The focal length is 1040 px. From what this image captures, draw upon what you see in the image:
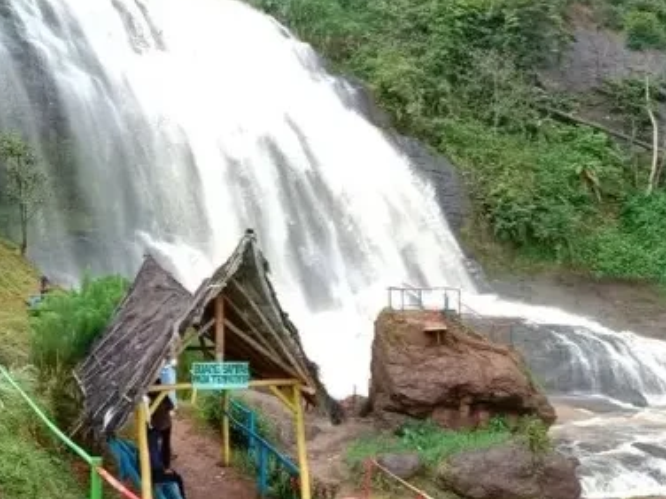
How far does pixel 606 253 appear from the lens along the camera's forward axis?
102 feet

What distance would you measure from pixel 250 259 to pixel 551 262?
74.3 ft

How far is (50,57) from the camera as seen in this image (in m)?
27.0

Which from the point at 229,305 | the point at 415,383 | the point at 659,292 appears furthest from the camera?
the point at 659,292

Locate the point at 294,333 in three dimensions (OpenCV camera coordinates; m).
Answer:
(-0.36, 0.79, 9.89)

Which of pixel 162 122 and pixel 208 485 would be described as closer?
pixel 208 485

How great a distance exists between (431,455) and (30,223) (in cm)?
1128

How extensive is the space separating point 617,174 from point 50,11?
60.8 feet

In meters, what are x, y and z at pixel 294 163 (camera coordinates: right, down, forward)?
(-1.04, -2.37, 28.70)

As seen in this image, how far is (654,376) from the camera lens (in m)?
23.4

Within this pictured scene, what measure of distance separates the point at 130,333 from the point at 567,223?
76.2 ft

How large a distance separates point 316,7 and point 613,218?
46.3 ft

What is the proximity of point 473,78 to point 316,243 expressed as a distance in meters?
12.3

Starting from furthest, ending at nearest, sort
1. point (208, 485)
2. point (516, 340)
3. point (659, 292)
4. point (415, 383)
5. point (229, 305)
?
point (659, 292) → point (516, 340) → point (415, 383) → point (208, 485) → point (229, 305)

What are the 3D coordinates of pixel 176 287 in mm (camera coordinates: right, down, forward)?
(-1587, 385, 10676)

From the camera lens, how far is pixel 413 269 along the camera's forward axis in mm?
28363

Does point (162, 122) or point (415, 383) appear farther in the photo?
point (162, 122)

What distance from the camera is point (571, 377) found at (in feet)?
75.2

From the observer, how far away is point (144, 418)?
9333 mm

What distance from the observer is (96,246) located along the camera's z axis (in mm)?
23934

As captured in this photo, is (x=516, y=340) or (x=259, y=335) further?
(x=516, y=340)

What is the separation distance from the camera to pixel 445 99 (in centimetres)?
3513

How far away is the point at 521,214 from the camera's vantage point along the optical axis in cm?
3078
